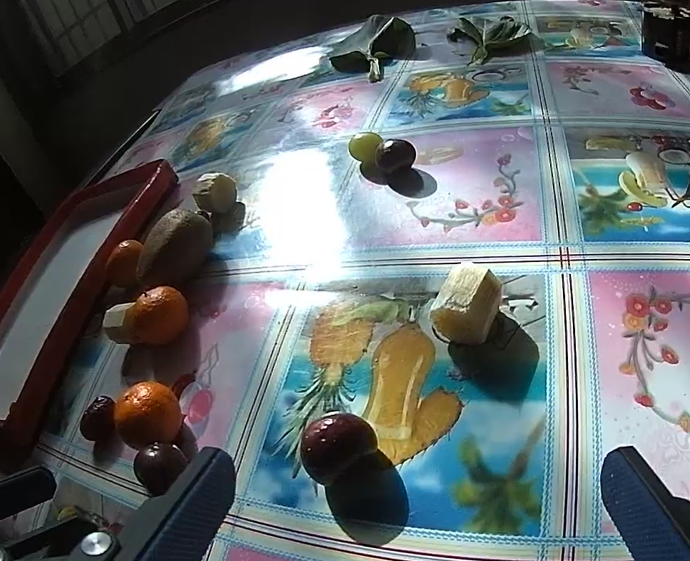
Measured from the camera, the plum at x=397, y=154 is 28 centimeters away.
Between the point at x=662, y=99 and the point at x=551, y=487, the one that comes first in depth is the point at x=551, y=487.
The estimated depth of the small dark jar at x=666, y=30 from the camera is 30 centimeters.
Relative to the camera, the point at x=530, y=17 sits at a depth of 45 centimeters.
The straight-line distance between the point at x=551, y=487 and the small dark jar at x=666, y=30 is 45 centimeters.
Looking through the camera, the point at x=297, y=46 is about 60 centimeters away.
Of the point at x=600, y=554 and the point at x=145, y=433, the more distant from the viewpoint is the point at x=145, y=433.
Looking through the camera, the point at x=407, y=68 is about 44 centimeters away.
